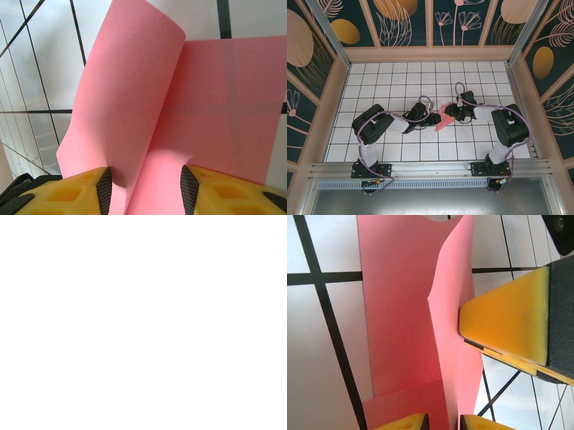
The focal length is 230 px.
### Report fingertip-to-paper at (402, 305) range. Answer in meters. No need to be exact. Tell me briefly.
The paper at (402, 305) lies roughly 0.06 m from the fingertips.

